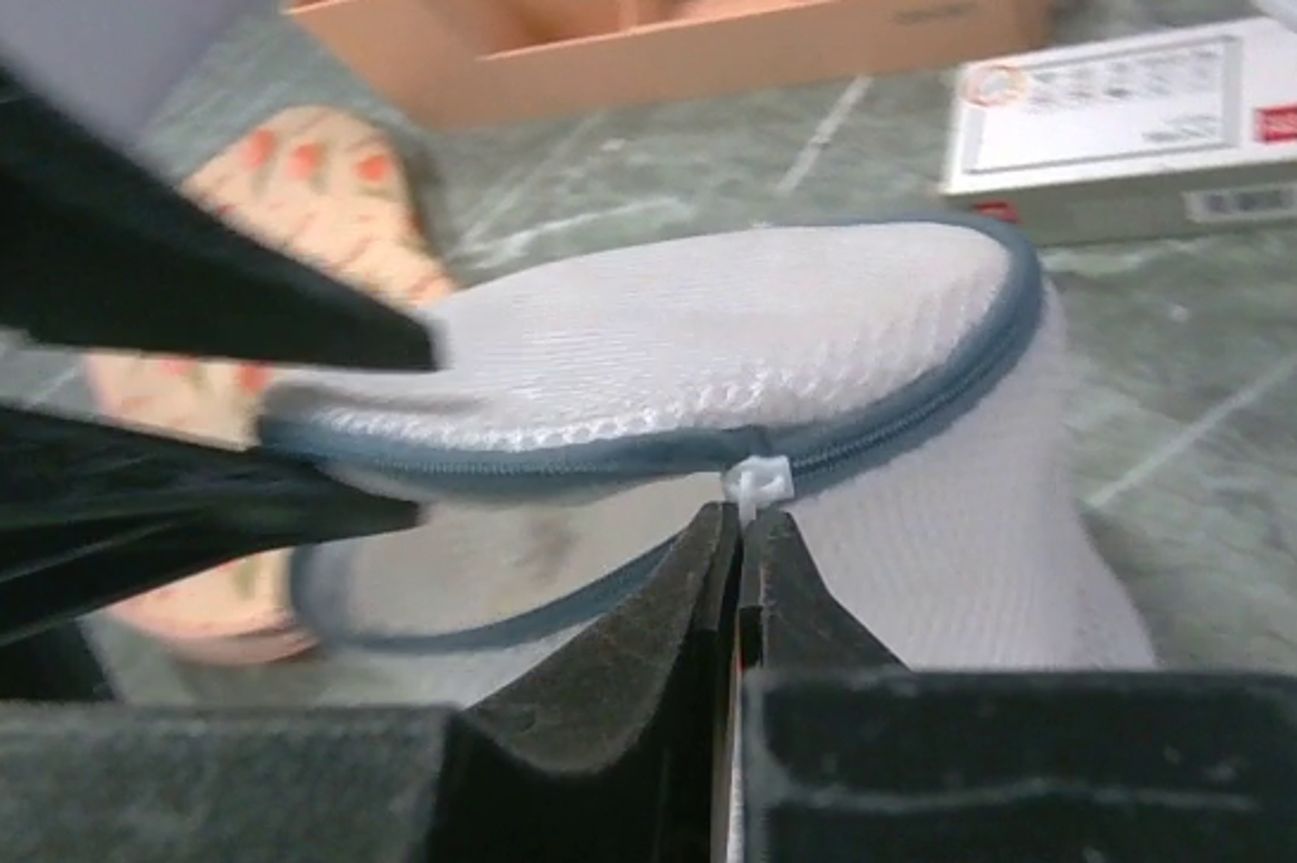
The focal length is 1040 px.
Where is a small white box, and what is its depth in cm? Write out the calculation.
Pixel: (1145, 137)
Edges: (1127, 42), (1151, 234)
Size in pixels = √((1151 - 1127)² + (234 - 42)²) = 193 px
True size ≈ 6.0 cm
Distance from the camera = focal length × true size / size in pixels = 1040 × 6.0 / 193 = 32.3 cm
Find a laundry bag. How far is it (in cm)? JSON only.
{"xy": [809, 370], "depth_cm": 16.1}
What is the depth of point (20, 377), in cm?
61.3
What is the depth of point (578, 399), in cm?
16.6
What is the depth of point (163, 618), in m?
0.40
